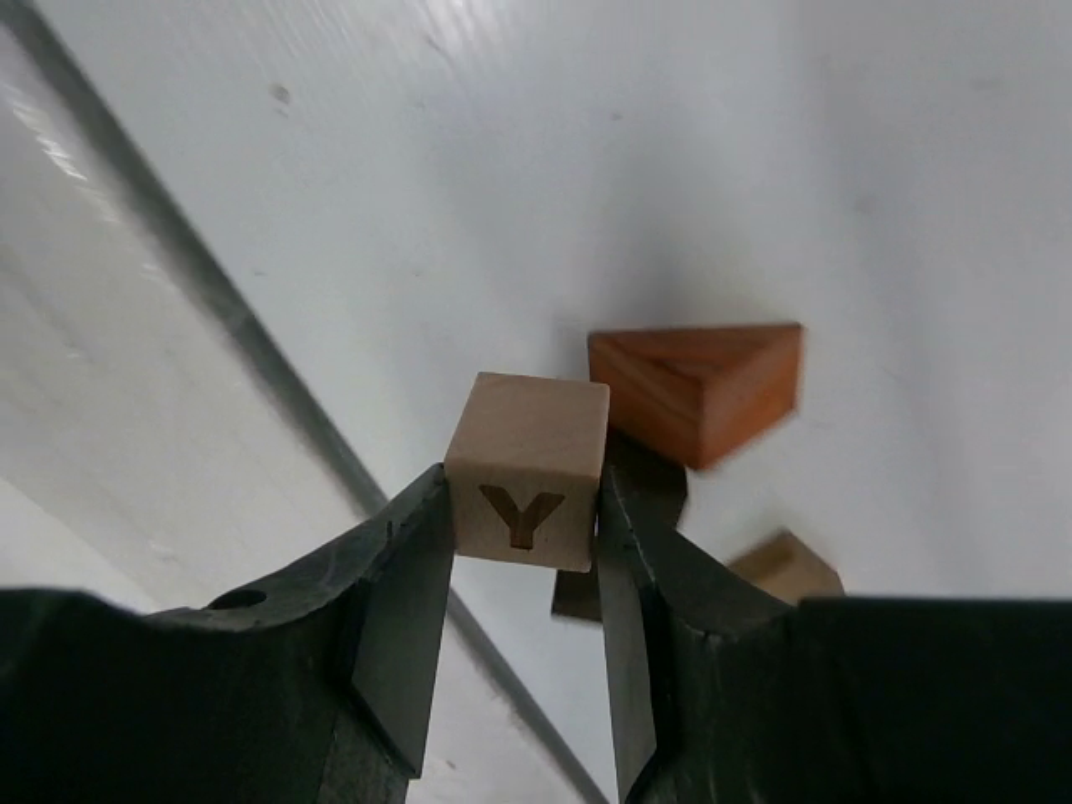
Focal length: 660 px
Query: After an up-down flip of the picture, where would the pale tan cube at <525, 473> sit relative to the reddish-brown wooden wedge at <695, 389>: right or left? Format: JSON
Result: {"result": "left"}
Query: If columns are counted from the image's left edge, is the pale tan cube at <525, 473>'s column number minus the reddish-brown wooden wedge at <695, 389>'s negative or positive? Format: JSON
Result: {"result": "negative"}
